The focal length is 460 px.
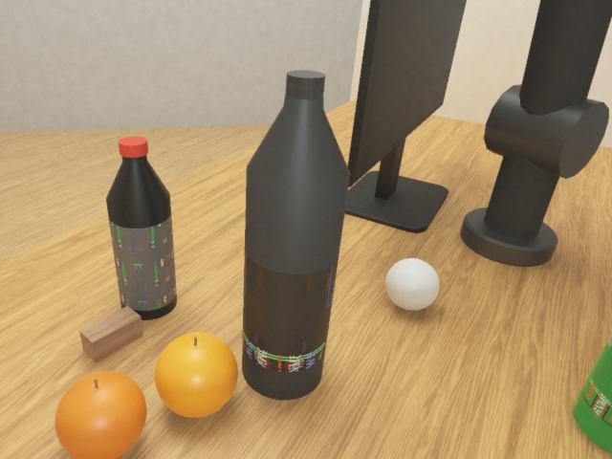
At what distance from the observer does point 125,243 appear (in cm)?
49.7

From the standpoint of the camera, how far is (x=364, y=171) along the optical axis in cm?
66.5

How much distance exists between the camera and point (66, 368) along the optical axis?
47.3cm

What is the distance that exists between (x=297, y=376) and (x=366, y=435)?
0.083m

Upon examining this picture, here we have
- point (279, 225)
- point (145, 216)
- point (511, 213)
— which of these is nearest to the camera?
point (279, 225)

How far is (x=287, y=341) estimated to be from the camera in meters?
0.431

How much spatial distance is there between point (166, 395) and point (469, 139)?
1.131 metres

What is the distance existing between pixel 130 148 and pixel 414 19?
44.4cm

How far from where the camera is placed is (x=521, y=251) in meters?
0.721

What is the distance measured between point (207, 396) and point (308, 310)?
0.388 feet

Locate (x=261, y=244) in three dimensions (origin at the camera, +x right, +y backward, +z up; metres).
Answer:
(-0.038, -0.389, -0.013)

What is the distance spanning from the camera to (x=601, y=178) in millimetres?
1108

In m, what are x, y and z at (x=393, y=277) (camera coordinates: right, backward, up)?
(0.109, -0.594, -0.061)

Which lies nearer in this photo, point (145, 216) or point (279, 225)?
point (279, 225)

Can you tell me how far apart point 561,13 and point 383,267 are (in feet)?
1.275

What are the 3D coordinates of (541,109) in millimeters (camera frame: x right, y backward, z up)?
(315, -652, 161)

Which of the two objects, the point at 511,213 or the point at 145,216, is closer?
the point at 145,216

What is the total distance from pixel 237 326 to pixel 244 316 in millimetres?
112

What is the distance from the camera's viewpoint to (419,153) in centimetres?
116.8

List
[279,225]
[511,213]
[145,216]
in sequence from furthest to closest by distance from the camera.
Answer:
[511,213] > [145,216] > [279,225]

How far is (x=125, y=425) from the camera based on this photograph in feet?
1.208

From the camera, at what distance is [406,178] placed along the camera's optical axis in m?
0.992
